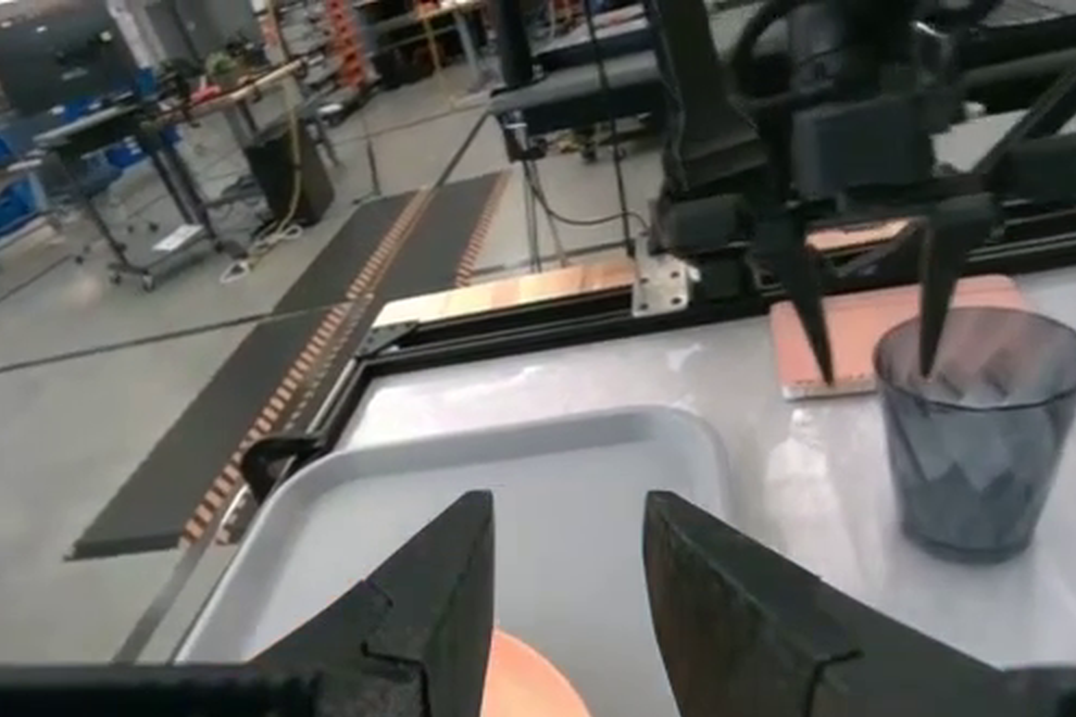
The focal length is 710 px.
[request] If one arm comes in from the left edge of the photo and another from the right, which arm is nearer to the cup, right or left?
[reply] right
[request] Which direction, right or left, would a camera pan that heads away from the cup?
[reply] left
